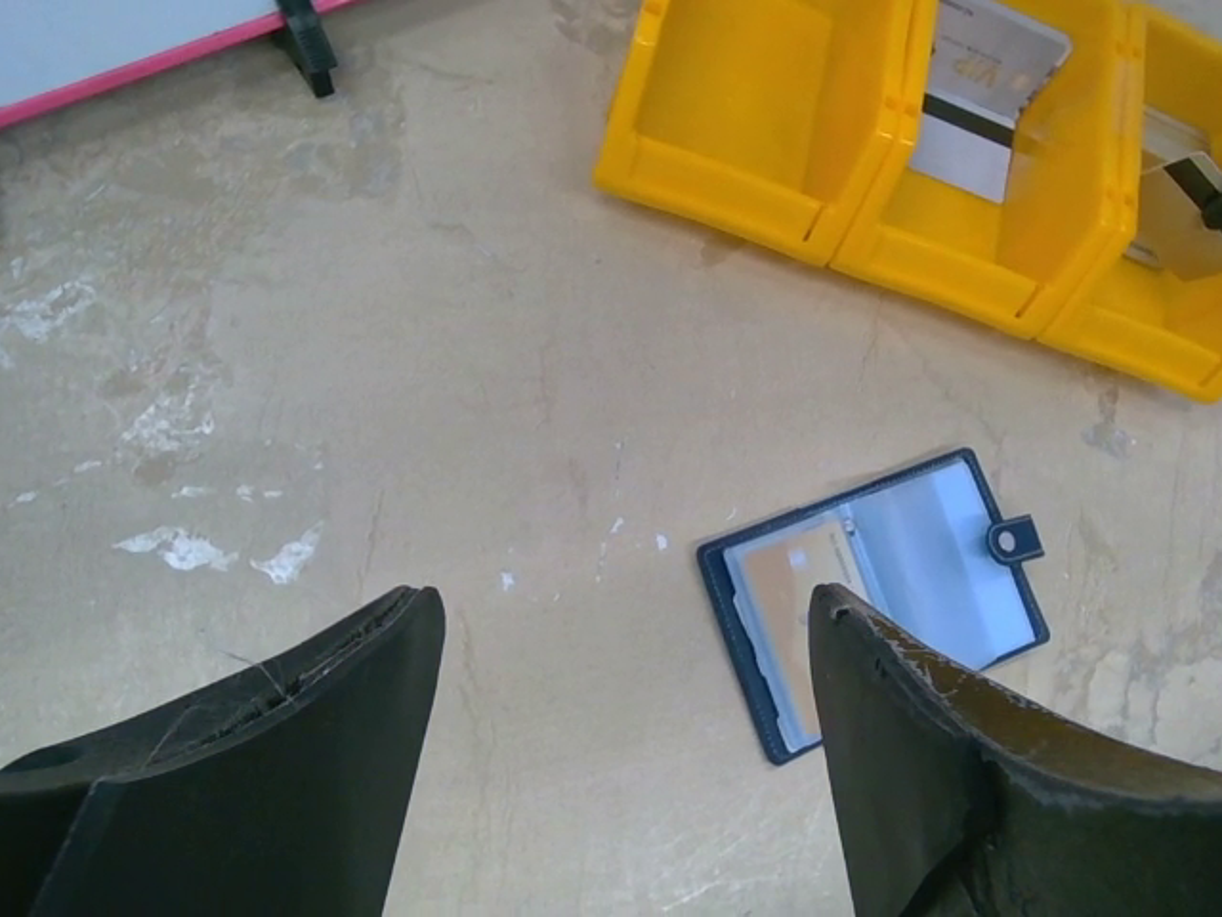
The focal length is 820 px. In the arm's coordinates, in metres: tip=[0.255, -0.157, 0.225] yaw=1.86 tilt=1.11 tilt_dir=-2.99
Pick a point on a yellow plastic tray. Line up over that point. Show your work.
Yellow plastic tray: at (757, 100)
Where the gripper would land: (507, 651)
Error right in the picture ≈ 0.113 m
Error up in the picture ≈ 0.287 m
Picture right, in the arm's axes = (cos(yaw), sin(yaw)) = (cos(1.86), sin(1.86)) = (-0.285, 0.958)
Picture up, in the arm's axes = (-sin(yaw), cos(yaw)) = (-0.958, -0.285)
Move = error right × picture right + error up × picture up = 0.113 × (-0.285, 0.958) + 0.287 × (-0.958, -0.285) = (-0.307, 0.026) m
New position = tip + move = (0.255, -0.157) + (-0.307, 0.026) = (-0.052, -0.131) m
Distance to move = √((-0.307)² + 0.026²) = 0.308 m
Lined up already (within 0.02 m)? 0.308 ≥ 0.02, so no
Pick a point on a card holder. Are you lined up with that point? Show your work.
Card holder: at (907, 535)
Where the gripper would land: (507, 651)
Error right in the picture ≈ 0.188 m
Error up in the picture ≈ 0.058 m
Picture right, in the arm's axes = (cos(yaw), sin(yaw)) = (cos(1.86), sin(1.86)) = (-0.285, 0.958)
Picture up, in the arm's axes = (-sin(yaw), cos(yaw)) = (-0.958, -0.285)
Move = error right × picture right + error up × picture up = 0.188 × (-0.285, 0.958) + 0.058 × (-0.958, -0.285) = (-0.109, 0.164) m
New position = tip + move = (0.255, -0.157) + (-0.109, 0.164) = (0.146, 0.007) m
Distance to move = √((-0.109)² + 0.164²) = 0.197 m
Lined up (within 0.02 m)? 0.197 ≥ 0.02, so no
